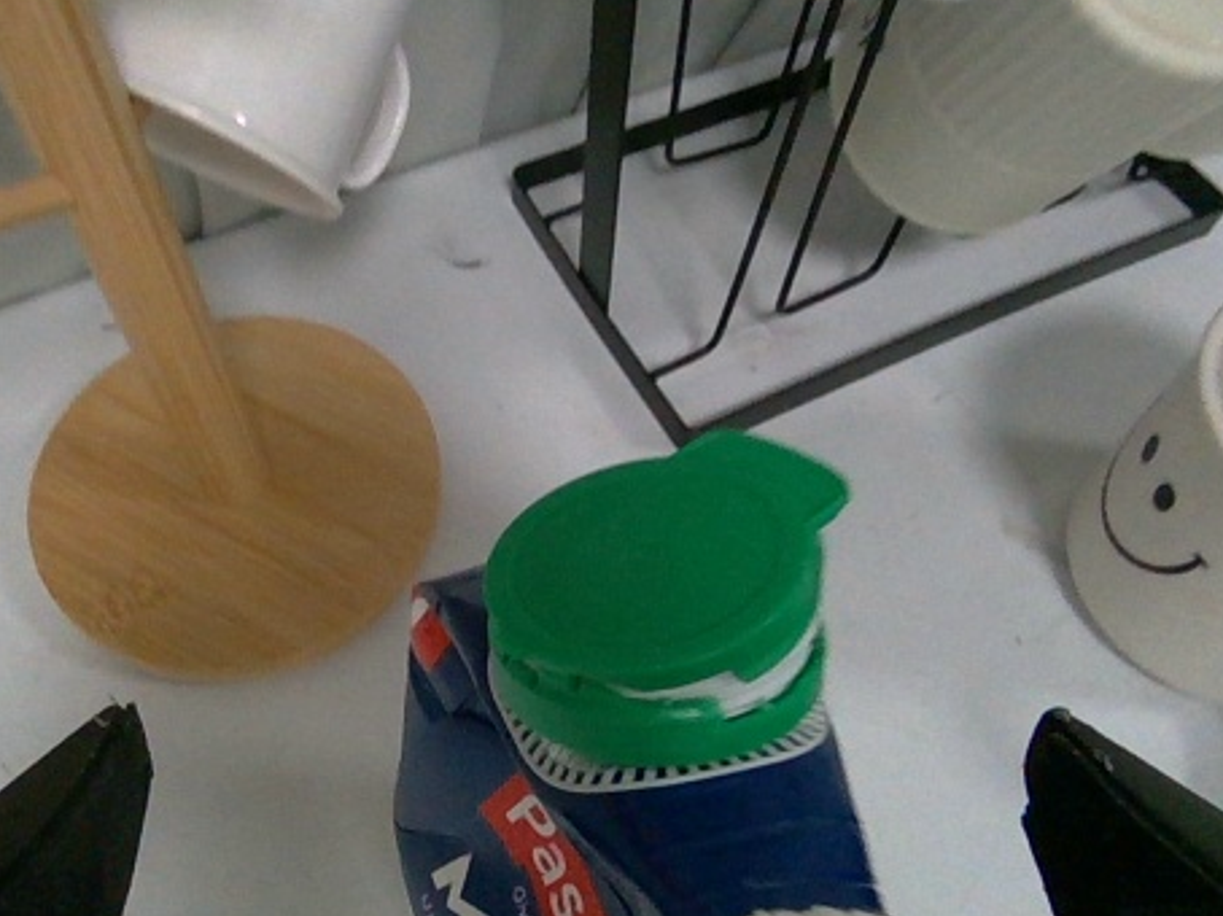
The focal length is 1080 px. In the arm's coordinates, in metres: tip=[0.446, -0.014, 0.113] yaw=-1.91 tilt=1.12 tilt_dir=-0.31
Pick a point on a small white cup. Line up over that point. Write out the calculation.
Small white cup: pixel (1202, 529)
Spot straight below the gripper: (565, 716)
Error right in the picture ≈ 0.162 m
Error up in the picture ≈ 0.096 m
Picture right, in the arm's axes = (cos(yaw), sin(yaw)) = (cos(-1.91), sin(-1.91)) = (-0.333, -0.943)
Picture up, in the arm's axes = (-sin(yaw), cos(yaw)) = (0.943, -0.333)
Move = error right × picture right + error up × picture up = 0.162 × (-0.333, -0.943) + 0.096 × (0.943, -0.333) = (0.037, -0.185) m
Target = tip + move = (0.446, -0.014) + (0.037, -0.185) = (0.483, -0.199) m
Distance to move = √(0.037² + (-0.185)²) = 0.189 m
Lined up before the move (within 0.02 m)? 0.189 ≥ 0.02, so no
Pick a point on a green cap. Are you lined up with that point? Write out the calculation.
Green cap: pixel (664, 575)
Spot straight below the gripper: (565, 716)
Error right in the picture ≈ 0.009 m
Error up in the picture ≈ 0.007 m
Picture right, in the arm's axes = (cos(yaw), sin(yaw)) = (cos(-1.91), sin(-1.91)) = (-0.333, -0.943)
Picture up, in the arm's axes = (-sin(yaw), cos(yaw)) = (0.943, -0.333)
Move = error right × picture right + error up × picture up = 0.009 × (-0.333, -0.943) + 0.007 × (0.943, -0.333) = (0.004, -0.011) m
Target = tip + move = (0.446, -0.014) + (0.004, -0.011) = (0.450, -0.025) m
Distance to move = √(0.004² + (-0.011)²) = 0.012 m
Lined up (within 0.02 m)? 0.012 < 0.02, so yes
